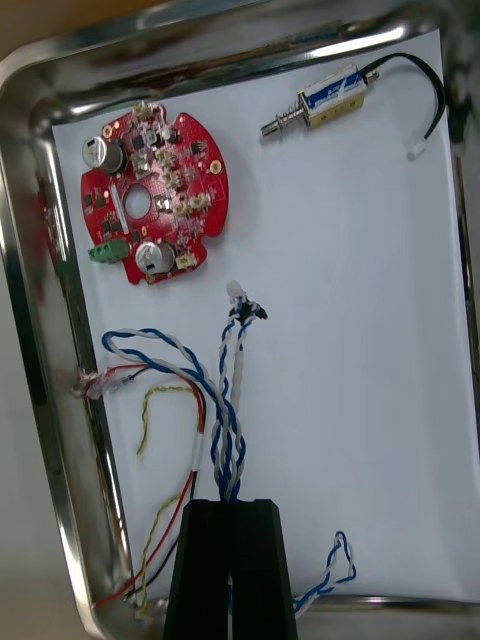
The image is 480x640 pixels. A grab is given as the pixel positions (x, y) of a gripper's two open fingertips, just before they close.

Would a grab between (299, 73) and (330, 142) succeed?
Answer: Yes

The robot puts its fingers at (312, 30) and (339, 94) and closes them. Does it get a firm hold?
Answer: No

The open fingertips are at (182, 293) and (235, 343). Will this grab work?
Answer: No

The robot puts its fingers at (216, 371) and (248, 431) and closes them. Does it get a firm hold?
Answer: Yes

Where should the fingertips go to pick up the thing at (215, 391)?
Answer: [[192, 415], [253, 392]]

